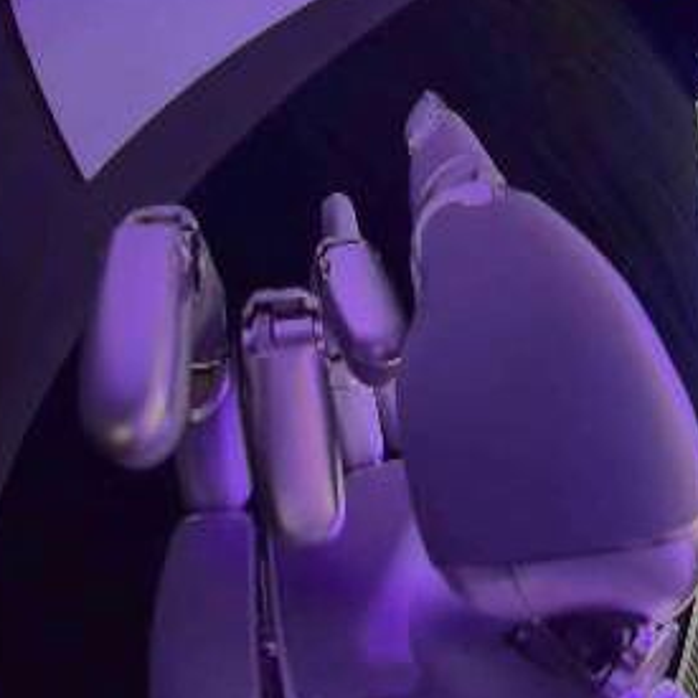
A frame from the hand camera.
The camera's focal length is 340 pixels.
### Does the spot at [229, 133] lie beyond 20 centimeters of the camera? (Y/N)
Y

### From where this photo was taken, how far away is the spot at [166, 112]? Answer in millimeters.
Looks like 207 millimeters.

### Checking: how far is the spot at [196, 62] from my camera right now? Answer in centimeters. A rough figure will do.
Around 19 centimeters.

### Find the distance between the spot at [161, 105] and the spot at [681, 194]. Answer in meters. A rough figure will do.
Approximately 2.35 meters.

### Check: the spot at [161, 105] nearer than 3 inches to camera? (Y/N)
N

